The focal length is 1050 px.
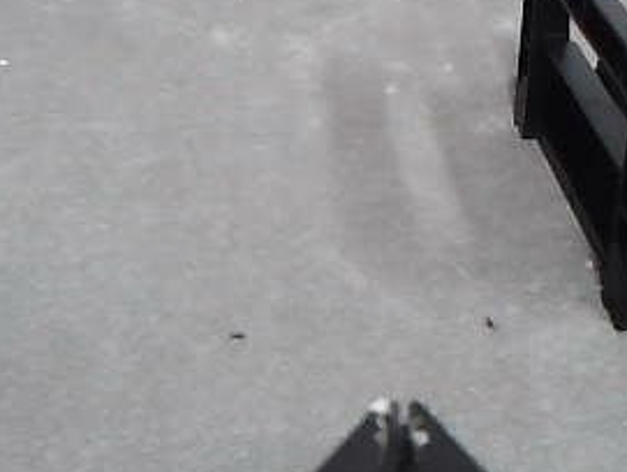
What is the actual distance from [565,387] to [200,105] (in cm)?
19.2

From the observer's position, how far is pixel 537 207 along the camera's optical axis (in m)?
0.345

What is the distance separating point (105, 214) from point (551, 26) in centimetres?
16.1

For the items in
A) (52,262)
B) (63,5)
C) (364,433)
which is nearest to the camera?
(364,433)

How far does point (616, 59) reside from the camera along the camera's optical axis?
27.9 cm

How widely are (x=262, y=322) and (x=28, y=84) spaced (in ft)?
0.573

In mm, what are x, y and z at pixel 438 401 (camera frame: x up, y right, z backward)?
(-44, 33, -275)

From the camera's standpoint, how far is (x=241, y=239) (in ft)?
1.104

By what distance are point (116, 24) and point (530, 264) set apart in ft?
0.762

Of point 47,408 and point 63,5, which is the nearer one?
point 47,408

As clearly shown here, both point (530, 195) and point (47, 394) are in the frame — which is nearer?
point (47, 394)

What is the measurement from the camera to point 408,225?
1.112 ft

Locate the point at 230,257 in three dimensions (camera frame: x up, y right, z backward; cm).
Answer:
(-0.7, -2.6, -32.9)

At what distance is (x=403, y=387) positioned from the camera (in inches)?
11.02

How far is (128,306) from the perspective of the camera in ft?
1.025

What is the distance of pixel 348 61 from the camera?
0.431 metres

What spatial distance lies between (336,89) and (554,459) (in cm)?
19.9

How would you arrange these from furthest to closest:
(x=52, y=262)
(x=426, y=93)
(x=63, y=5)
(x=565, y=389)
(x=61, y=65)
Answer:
(x=63, y=5)
(x=61, y=65)
(x=426, y=93)
(x=52, y=262)
(x=565, y=389)

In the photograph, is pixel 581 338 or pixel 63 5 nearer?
pixel 581 338

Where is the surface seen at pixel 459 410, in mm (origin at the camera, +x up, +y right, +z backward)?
(-46, 38, -273)

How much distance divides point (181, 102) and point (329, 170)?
75 millimetres

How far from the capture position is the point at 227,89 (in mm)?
416

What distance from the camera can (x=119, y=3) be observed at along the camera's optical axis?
481mm
